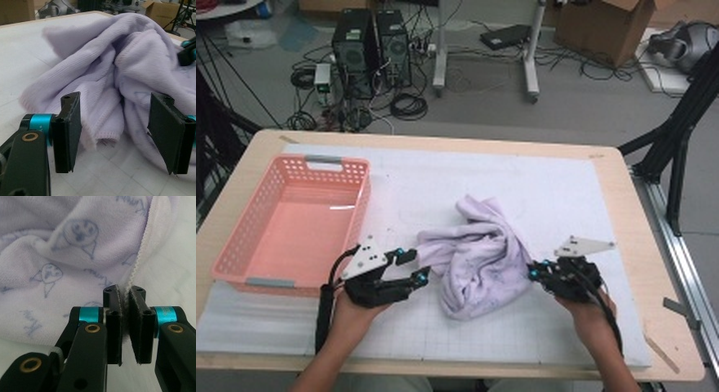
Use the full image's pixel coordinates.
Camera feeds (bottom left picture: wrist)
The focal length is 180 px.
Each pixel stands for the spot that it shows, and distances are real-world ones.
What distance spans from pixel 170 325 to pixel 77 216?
96 millimetres

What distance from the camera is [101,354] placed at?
57 mm

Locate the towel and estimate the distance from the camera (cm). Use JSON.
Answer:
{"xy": [54, 253], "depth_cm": 14.1}

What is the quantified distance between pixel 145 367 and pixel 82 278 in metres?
0.083

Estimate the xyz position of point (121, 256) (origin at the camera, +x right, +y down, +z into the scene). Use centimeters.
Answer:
(1.7, -2.8, 13.2)

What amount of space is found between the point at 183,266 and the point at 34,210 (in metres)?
0.143

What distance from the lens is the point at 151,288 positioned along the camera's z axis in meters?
0.152

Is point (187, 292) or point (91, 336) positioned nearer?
point (91, 336)

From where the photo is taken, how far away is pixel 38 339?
0.119m

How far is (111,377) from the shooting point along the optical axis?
0.119 metres

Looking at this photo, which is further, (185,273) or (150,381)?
(185,273)

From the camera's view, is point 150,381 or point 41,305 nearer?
point 150,381

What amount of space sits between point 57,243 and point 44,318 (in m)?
0.057

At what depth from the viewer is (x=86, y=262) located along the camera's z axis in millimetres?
137

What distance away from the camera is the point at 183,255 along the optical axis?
16.7 centimetres

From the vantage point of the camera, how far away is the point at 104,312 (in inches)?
3.26

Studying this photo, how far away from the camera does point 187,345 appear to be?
5.9 centimetres

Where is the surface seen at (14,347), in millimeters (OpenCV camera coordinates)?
(-57, 37, 124)
